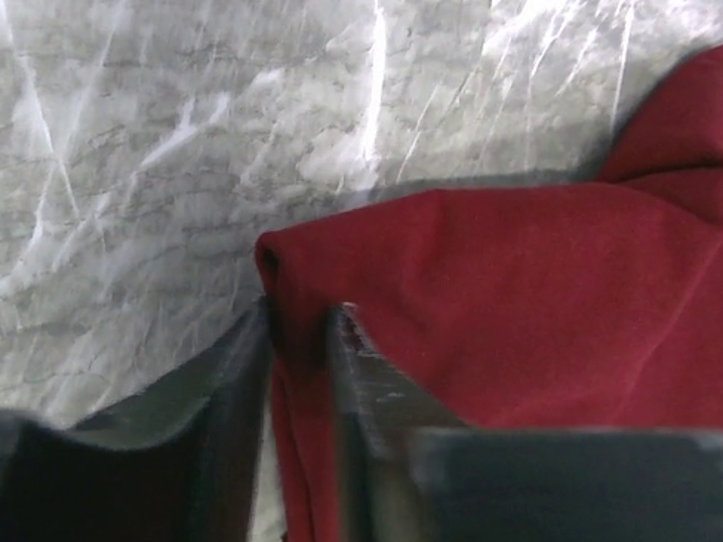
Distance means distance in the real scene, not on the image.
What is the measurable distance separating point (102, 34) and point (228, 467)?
0.095 m

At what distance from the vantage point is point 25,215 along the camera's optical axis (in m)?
0.122

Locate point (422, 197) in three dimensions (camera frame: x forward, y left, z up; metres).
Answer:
(0.164, -0.017, 0.021)

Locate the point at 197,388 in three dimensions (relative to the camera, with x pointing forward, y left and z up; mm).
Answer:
(88, 25, -18)

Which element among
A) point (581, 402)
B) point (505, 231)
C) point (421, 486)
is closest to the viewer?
point (421, 486)

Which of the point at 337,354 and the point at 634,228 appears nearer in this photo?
the point at 337,354

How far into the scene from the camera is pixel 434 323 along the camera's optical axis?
16.4 centimetres

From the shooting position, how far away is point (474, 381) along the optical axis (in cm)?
16.9

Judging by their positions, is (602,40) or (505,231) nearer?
(505,231)

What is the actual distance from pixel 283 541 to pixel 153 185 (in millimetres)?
133

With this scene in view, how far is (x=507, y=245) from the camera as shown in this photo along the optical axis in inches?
6.59

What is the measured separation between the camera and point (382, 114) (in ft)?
0.541

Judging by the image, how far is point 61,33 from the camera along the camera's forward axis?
0.114 metres

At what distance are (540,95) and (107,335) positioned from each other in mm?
155

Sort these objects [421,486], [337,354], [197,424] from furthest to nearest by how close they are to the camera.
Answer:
[337,354] > [197,424] > [421,486]

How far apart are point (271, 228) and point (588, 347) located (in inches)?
4.00

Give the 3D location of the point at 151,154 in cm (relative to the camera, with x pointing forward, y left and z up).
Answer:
(13.3, 5.0, 2.8)

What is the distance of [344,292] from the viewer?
15.4 centimetres

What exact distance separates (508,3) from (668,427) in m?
0.184

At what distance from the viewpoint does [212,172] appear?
14.3 centimetres

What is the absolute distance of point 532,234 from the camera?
170 mm

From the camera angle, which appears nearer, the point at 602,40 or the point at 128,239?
the point at 128,239
